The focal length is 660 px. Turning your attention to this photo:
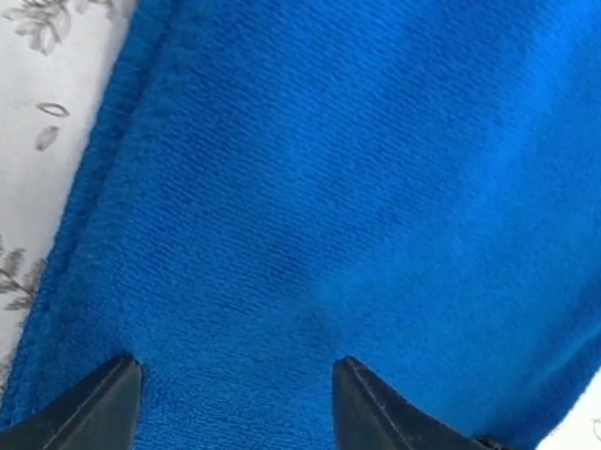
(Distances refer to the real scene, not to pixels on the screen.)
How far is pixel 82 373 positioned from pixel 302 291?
0.172 ft

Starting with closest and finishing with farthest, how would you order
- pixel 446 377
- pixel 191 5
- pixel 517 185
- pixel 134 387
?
pixel 191 5 < pixel 134 387 < pixel 517 185 < pixel 446 377

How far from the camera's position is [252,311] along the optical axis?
0.148 metres

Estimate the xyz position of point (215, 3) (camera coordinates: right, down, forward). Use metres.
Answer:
(-0.015, -0.039, 0.119)

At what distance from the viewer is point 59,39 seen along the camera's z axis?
114mm

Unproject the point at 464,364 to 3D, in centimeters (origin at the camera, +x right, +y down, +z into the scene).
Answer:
(4.4, 3.8, 18.2)

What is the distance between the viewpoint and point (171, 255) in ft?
0.446

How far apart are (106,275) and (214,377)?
38 millimetres

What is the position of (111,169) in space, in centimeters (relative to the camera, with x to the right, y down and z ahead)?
(-3.6, -1.0, 12.5)

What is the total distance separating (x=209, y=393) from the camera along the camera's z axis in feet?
0.507

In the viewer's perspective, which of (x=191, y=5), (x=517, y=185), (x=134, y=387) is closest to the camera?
(x=191, y=5)

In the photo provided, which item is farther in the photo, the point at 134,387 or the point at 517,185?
the point at 517,185

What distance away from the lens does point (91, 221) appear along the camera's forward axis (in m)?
0.127

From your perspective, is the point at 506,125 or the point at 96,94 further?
the point at 506,125

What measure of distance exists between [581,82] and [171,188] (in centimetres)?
9.4

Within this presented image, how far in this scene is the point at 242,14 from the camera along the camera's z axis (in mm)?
121

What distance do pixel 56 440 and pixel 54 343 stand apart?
5.0cm

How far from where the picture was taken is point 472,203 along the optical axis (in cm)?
15.6

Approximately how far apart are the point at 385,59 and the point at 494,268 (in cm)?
6.5

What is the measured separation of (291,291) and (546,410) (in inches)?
4.11

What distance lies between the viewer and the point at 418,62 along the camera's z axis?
13.5 centimetres

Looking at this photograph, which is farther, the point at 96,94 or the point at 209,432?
the point at 209,432

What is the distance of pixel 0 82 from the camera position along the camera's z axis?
0.113m
